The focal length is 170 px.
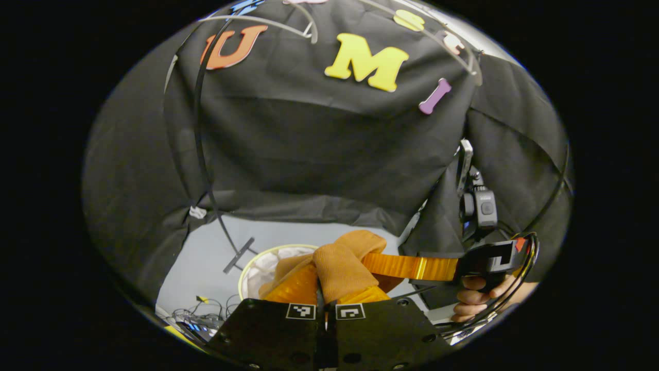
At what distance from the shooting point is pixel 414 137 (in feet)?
2.316

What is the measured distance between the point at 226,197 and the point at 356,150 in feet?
3.002

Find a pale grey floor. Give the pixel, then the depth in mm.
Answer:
(288, 237), 1121 mm

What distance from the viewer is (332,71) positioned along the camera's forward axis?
48.2 centimetres

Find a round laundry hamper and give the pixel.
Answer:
(252, 263)

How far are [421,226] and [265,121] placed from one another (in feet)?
3.770

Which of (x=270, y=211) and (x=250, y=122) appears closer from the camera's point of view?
(x=250, y=122)

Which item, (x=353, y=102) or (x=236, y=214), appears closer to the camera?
(x=353, y=102)

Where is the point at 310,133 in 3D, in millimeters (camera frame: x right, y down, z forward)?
(-82, -278, 684)

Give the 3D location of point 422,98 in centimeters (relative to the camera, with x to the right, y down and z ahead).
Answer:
(43.3, -47.6, 55.9)

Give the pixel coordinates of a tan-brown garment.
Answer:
(342,260)

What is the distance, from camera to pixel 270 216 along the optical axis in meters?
1.136

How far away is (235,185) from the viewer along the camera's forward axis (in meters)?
0.889

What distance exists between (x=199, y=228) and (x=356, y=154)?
1.297 meters

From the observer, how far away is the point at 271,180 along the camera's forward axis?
87.7 centimetres

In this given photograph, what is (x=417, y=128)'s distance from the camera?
2.198 ft

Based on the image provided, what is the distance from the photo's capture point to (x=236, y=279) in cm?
80.4

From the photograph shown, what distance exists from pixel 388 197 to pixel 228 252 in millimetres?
1160

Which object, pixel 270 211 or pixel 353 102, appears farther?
pixel 270 211

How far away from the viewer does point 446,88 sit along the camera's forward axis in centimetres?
50.0
